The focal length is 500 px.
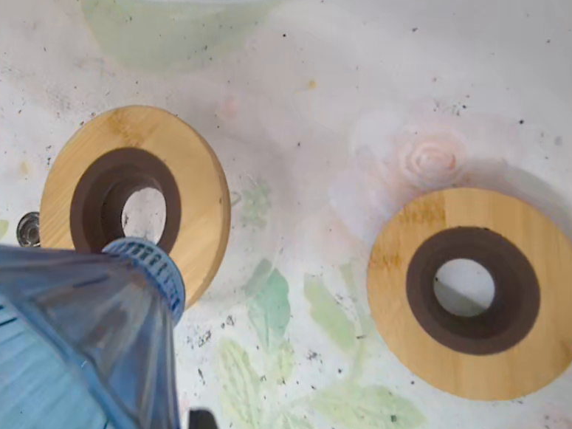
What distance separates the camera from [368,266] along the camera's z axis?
305 mm

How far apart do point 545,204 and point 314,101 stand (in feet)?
0.454

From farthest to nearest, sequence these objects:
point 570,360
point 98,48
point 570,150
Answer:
point 98,48, point 570,150, point 570,360

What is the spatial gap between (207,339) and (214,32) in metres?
0.205

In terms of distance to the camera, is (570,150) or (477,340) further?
(570,150)

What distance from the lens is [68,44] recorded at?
0.383 metres

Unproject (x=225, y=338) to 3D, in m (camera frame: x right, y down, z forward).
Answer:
(-0.043, 0.076, 0.339)

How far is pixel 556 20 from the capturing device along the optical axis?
0.316 metres

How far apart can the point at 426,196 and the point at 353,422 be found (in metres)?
0.131

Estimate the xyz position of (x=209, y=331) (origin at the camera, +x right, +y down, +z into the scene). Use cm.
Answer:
(-5.5, 7.3, 34.1)

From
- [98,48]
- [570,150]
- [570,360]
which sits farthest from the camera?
[98,48]

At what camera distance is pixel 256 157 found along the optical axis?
1.128ft

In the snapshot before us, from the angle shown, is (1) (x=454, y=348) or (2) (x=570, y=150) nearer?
(1) (x=454, y=348)

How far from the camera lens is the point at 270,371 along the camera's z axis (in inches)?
13.07

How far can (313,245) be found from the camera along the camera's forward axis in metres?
0.332

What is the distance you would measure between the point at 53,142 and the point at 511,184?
0.324 metres

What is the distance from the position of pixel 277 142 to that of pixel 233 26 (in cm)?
8.9

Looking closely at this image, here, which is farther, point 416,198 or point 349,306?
point 349,306

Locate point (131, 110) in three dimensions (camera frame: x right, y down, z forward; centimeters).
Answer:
(-7.7, -4.7, 23.2)

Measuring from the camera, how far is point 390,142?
1.076 feet

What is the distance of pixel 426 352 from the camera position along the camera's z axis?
0.291 meters

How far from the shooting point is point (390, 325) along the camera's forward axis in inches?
11.63

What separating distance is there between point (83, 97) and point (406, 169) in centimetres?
24.9
